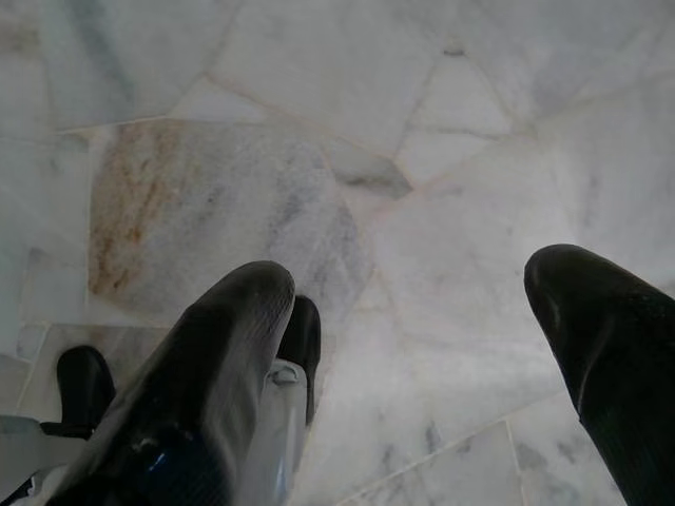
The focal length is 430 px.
Query: From where this photo was taken, how far away is the surface at (415, 384)?
A) 106.7 centimeters B) 169.3 centimeters C) 67.3 centimeters D) 42.4 centimeters
Result: C
Query: What's the as-the-crow-flies distance from the surface at (206, 193) to the surface at (459, 426)?
A) 53.6 centimeters B) 12.6 centimeters C) 110.9 centimeters D) 26.0 centimeters
Result: A
Query: camera to the surface at (459, 426) distance pls
A) 67.7 centimeters B) 94.8 centimeters
Result: A
Query: Determine whether the surface at (373, 132) is positioned at a distance of less than 150 centimeters from the camera.
A) Yes B) No
Result: A
